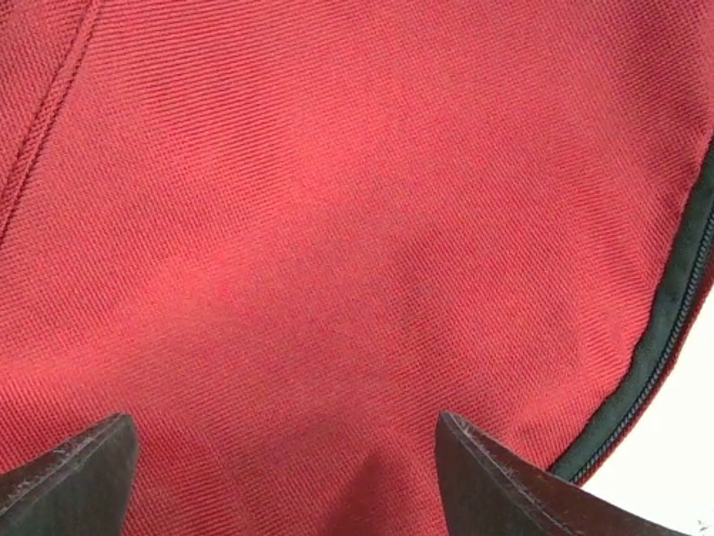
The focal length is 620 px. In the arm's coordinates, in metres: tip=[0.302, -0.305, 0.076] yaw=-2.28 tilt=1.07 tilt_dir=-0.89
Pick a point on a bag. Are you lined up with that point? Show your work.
Bag: pixel (280, 227)
Going straight down, the gripper lands at: (263, 430)
Offset right in the picture ≈ 0.002 m
Offset up in the picture ≈ 0.054 m
Picture right, in the arm's axes = (cos(yaw), sin(yaw)) = (cos(-2.28), sin(-2.28)) = (-0.651, -0.759)
Picture up, in the arm's axes = (-sin(yaw), cos(yaw)) = (0.759, -0.651)
Move = offset right * picture right + offset up * picture up = 0.002 * (-0.651, -0.759) + 0.054 * (0.759, -0.651) = (0.040, -0.037) m
New position = tip + move = (0.302, -0.305) + (0.040, -0.037) = (0.342, -0.342) m
Distance to move = sqrt(0.040^2 + (-0.037)^2) = 0.054 m
Lined up (within 0.02 m)? 0.054 >= 0.02, so no
